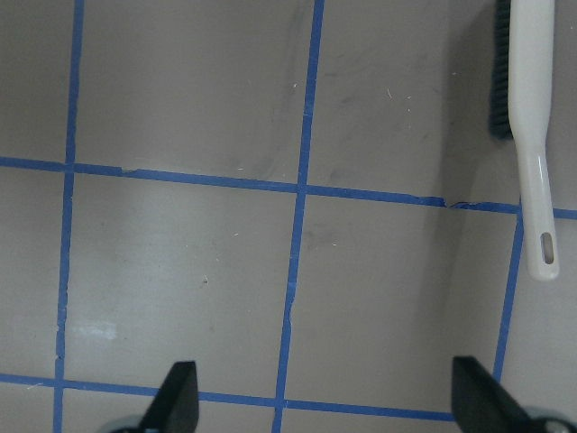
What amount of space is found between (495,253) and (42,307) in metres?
0.495

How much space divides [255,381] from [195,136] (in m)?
0.274

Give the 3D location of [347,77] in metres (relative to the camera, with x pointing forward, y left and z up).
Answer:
(0.432, -0.060, 0.145)

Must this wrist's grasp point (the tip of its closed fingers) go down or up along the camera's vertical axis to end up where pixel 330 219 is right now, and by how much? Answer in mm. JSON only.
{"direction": "up", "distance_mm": 56}

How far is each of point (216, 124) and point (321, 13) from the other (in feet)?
0.508

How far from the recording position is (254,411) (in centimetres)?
46.9

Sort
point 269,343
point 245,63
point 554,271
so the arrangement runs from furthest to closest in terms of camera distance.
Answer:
point 269,343 → point 245,63 → point 554,271

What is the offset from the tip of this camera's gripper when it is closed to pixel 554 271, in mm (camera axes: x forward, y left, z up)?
(202, -217, 11)

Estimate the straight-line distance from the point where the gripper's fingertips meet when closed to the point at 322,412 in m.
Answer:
0.349

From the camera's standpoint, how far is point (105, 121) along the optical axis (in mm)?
434

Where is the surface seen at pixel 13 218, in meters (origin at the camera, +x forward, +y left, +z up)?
(0.444, 0.293, -0.001)

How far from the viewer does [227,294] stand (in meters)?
0.454

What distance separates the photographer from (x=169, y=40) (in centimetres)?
42.6

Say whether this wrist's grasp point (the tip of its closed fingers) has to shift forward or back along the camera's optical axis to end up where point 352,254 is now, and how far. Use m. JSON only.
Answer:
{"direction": "forward", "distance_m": 0.291}

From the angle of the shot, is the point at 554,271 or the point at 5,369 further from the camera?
the point at 5,369

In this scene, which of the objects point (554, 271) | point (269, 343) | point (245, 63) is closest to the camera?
point (554, 271)

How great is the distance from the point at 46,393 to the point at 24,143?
0.902 ft

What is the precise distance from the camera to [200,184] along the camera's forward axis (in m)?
0.441

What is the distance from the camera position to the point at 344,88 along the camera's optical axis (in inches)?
17.03

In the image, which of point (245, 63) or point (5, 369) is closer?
point (245, 63)

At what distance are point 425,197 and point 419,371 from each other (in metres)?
0.194

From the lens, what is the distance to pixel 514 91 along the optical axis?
0.385 m

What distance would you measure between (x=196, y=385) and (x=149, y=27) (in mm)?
392

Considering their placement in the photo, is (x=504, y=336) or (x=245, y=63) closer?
(x=245, y=63)

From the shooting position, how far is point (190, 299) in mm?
454

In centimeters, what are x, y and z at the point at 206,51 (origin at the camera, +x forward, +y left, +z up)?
(42.7, 8.5, 17.0)

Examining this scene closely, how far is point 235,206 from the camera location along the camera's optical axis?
0.444 meters
